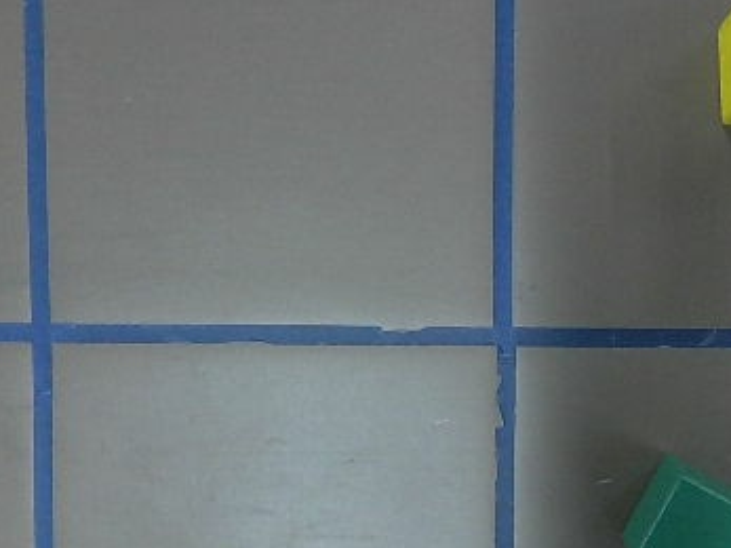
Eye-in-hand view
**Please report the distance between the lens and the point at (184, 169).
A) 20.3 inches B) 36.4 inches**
A

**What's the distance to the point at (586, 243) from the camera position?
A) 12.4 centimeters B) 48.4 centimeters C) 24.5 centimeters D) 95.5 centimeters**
B

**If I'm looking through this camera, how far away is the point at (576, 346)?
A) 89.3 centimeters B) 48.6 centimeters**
B

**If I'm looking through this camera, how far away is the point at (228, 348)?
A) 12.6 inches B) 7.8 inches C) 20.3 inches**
C

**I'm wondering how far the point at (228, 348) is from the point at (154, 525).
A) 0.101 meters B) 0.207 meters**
A

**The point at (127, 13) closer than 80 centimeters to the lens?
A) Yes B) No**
A

